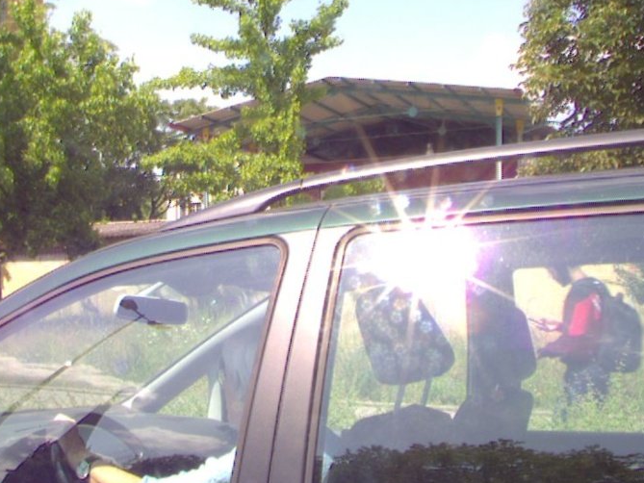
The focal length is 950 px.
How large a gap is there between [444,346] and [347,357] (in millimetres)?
187

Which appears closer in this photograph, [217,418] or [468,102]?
[217,418]

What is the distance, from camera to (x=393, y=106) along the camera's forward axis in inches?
1725

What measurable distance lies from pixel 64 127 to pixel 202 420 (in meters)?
16.0

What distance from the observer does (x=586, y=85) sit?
50.7ft

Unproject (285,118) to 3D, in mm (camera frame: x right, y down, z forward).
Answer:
(-692, -2059, 16870)

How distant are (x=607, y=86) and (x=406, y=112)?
34571mm

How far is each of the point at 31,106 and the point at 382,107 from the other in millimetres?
32888

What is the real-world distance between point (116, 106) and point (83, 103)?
969 millimetres

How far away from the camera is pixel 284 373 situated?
1959mm

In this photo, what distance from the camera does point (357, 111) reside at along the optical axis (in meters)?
50.4

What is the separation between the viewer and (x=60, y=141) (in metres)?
18.2

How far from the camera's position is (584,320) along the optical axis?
58.0 inches

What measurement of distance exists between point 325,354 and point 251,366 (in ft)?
1.13

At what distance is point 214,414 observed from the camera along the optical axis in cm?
340

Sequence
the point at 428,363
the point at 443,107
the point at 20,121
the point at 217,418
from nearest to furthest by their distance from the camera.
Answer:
the point at 428,363 < the point at 217,418 < the point at 20,121 < the point at 443,107

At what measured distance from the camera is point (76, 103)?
17761 mm

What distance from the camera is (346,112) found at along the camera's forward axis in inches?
1971

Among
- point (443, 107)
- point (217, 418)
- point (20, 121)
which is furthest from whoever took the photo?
point (443, 107)

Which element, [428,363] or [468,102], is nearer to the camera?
[428,363]

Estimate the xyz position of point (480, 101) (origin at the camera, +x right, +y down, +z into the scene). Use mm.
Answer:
(6600, -5707, 42500)

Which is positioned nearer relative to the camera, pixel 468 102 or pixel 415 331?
pixel 415 331

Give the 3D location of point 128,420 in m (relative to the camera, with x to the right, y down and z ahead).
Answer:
(-0.68, 0.61, 3.24)
